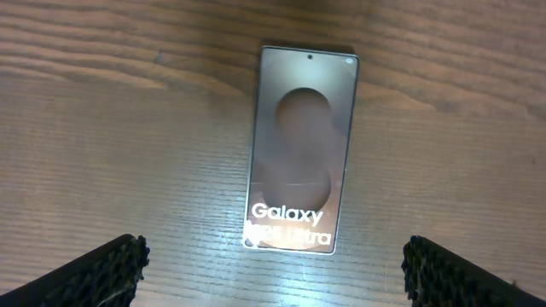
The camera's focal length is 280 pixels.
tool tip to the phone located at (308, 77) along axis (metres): 0.146
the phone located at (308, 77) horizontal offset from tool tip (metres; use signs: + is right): +0.026
